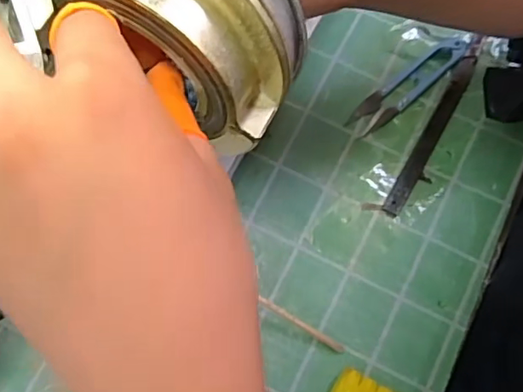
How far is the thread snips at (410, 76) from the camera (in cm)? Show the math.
Endpoints: (350, 125), (465, 38)
Actual size ≈ 10.6 cm
Size in the image = √((465 - 350)² + (125 - 38)²) = 144 px
Focal length ≈ 500 px
Distance from the camera = focal length × actual size / size in the image = 500 × 10.6 / 144 = 36.8 cm
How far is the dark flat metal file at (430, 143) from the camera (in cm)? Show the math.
Endpoints: (474, 54), (388, 216)
Actual size ≈ 13.2 cm
Size in the image = √((474 - 388)² + (216 - 54)²) = 183 px
Distance from the camera = focal length × actual size / size in the image = 500 × 13.2 / 183 = 36.1 cm
